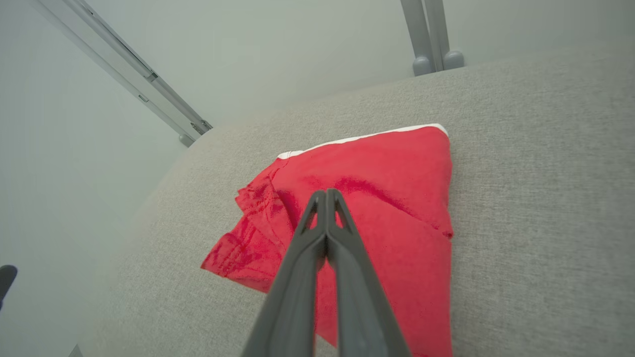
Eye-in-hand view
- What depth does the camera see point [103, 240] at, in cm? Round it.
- The depth is 92 centimetres.
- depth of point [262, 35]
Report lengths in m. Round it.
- That's 0.69 metres.
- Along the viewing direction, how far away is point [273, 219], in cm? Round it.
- That's 18 centimetres.
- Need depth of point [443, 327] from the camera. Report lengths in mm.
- Looks like 126 millimetres.
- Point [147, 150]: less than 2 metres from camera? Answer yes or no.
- yes
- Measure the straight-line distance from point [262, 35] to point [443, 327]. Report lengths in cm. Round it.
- About 77 centimetres apart.
